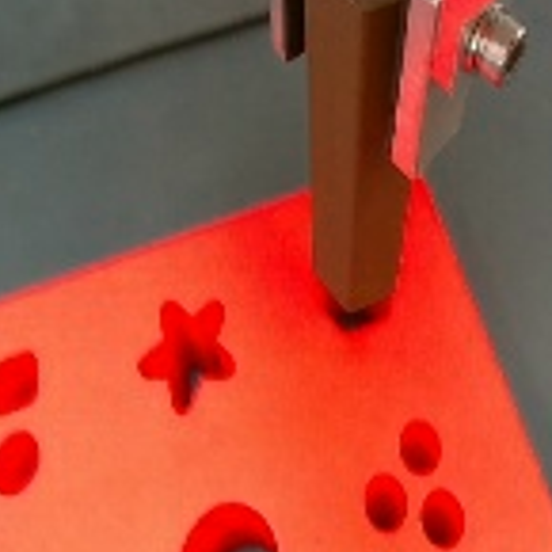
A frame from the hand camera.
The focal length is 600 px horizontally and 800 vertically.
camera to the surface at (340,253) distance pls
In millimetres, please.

approximately 182 millimetres

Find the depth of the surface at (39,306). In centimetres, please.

approximately 26.0 centimetres

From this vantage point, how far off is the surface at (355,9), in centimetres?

approximately 11.9 centimetres

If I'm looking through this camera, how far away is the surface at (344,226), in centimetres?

approximately 17.0 centimetres

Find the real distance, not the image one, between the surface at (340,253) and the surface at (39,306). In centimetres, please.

approximately 14.3 centimetres

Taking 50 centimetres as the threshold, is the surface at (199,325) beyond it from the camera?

nope

